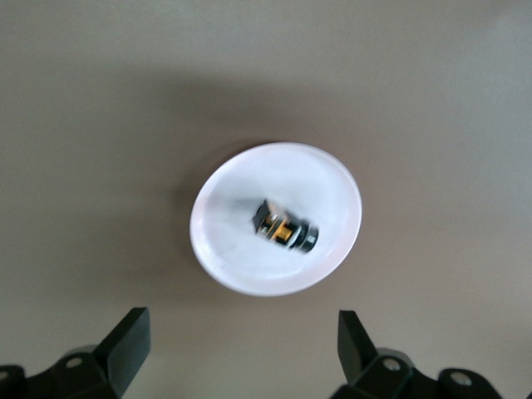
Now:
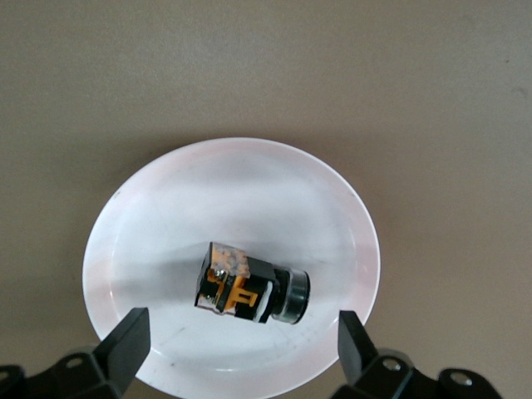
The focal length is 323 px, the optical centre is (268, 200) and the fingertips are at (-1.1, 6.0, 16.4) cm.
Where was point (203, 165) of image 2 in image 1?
[272, 155]
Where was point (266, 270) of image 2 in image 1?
[296, 221]
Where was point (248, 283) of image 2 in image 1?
[287, 227]
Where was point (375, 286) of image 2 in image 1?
[352, 243]
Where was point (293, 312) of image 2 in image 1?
[305, 248]
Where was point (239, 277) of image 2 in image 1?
[283, 222]
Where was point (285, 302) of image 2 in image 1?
[303, 242]
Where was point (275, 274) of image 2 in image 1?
[300, 225]
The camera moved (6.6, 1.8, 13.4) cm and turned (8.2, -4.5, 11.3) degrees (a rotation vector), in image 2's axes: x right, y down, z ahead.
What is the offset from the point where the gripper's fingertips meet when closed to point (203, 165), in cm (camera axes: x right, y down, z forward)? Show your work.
Same point in image 1: (272, 155)
Lens distortion: small
Without the rotation = (272, 155) rotated by (-8.2, 4.5, -11.3) degrees = (293, 199)
Parallax in x = 293 - 203 = 90 px
Pixels from centre = 293 - 268 = 25 px
Depth = (focal length * move right - pixels from centre * move ahead) / parallax = (323 * 6.6 - 25 * 13.4) / 90 = (2131.8 - 335) / 90 = 1796.8 / 90 = 20.0 cm
Right of the camera = (x - centre x) * depth / focal length = (203 - 268) * 20.0 / 323 = -4.0 cm
Down from the camera = (y - centre y) * depth / focal length = (165 - 200) * 20.0 / 323 = -2.2 cm
Offset = (right, down, depth) - fingertips = (-4.0, -2.2, 20.0) - (-1.1, 6.0, 16.4) = (-2.9, -8.2, 3.6) cm
If I closed now, would that point be between the fingertips? no
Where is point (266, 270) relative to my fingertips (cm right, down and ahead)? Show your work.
Same point in image 1: (296, 221)
Lens distortion: small
Without the rotation = (296, 221) rotated by (-8.2, 4.5, -11.3) degrees = (331, 260)
Parallax in x = 331 - 266 = 65 px
Pixels from centre = 331 - 268 = 63 px
Depth = (focal length * move right - pixels from centre * move ahead) / parallax = (323 * 6.6 - 63 * 13.4) / 65 = (2131.8 - 844.2) / 65 = 1287.6 / 65 = 19.8 cm
Right of the camera = (x - centre x) * depth / focal length = (266 - 268) * 19.8 / 323 = -0.1 cm
Down from the camera = (y - centre y) * depth / focal length = (270 - 200) * 19.8 / 323 = 4.3 cm
Offset = (right, down, depth) - fingertips = (-0.1, 4.3, 19.8) - (-1.1, 6.0, 16.4) = (1.0, -1.7, 3.4) cm
If I closed now, would that point be between the fingertips? no
